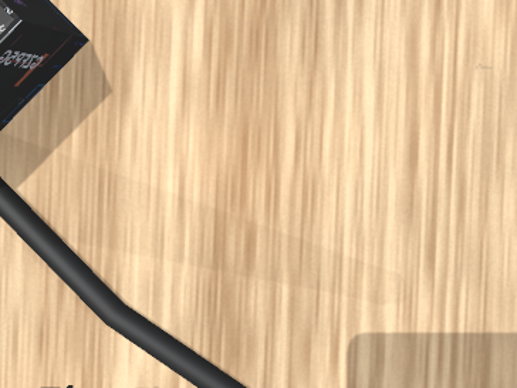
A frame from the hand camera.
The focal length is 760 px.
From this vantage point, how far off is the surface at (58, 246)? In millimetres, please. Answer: 194 millimetres, roughly.
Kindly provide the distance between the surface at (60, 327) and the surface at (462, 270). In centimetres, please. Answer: They're about 10.2 centimetres apart.
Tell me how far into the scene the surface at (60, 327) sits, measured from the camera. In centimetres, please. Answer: About 20.2 centimetres from the camera.
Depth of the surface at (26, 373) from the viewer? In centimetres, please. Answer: Maybe 20.4 centimetres.
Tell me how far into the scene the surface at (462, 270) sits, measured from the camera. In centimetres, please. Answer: 18.8 centimetres.
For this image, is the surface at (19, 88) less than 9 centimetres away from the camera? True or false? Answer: False.
